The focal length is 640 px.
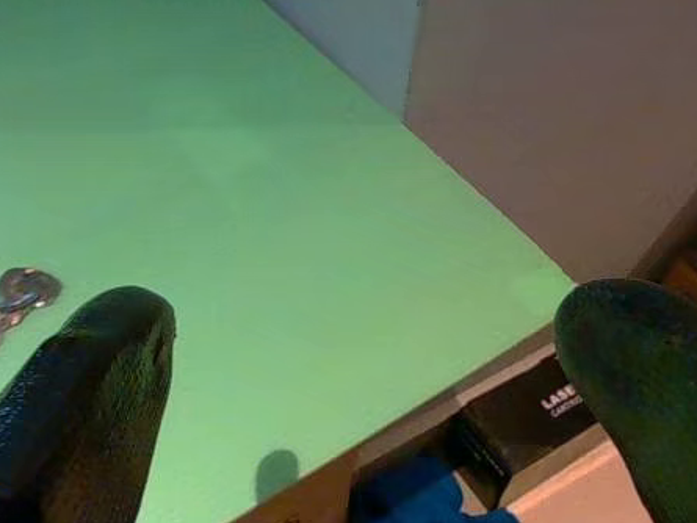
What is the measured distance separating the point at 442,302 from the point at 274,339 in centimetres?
7.6

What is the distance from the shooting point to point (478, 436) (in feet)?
2.407

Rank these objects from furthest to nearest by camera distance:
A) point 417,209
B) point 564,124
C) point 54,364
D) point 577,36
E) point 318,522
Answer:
point 318,522, point 564,124, point 577,36, point 417,209, point 54,364

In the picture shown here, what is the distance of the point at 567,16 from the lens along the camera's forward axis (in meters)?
0.375

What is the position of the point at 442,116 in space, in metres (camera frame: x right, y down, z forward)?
(0.055, -0.085, 0.377)

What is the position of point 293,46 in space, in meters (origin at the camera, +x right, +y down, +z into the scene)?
(-0.037, -0.141, 0.417)

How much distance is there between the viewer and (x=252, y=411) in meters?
0.241

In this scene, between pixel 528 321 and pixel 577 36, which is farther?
pixel 577 36

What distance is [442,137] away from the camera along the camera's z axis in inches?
15.36

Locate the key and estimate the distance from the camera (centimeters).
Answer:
(13, 307), 26.1 centimeters

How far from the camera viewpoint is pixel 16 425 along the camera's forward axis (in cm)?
6.2

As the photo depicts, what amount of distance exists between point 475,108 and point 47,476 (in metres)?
0.363

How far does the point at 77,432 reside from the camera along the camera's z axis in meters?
0.064

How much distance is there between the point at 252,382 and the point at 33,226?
5.32 inches

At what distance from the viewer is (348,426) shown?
23.9 centimetres

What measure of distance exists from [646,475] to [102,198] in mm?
285

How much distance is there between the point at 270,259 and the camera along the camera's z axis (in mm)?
293

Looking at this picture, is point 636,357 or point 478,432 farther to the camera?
point 478,432
